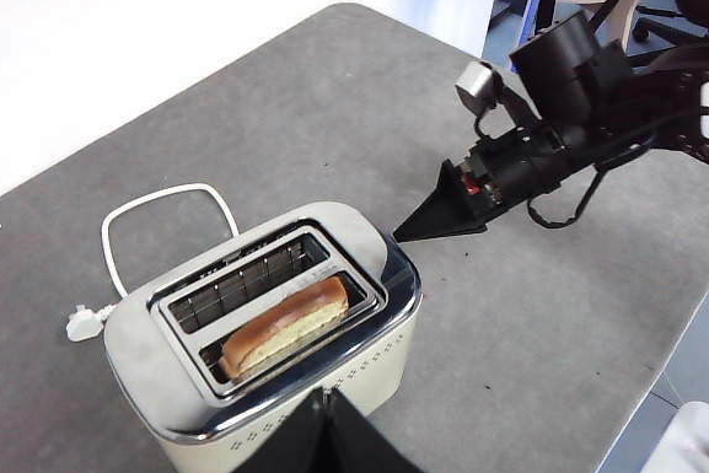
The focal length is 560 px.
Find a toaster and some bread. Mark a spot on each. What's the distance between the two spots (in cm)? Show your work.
Toaster: pixel (166, 332), depth ≈ 43.4 cm
Bread: pixel (320, 304), depth ≈ 41.0 cm
Offset across the image ≈ 12.2 cm
Depth offset = 43.4 − 41.0 = 2.4 cm
Straight-line distance = √(offset across the image² + depth offset²) = √(12.2² + 2.4²) = 12.4 cm
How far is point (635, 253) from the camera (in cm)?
71.9
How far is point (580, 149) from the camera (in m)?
0.494
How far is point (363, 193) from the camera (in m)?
0.777
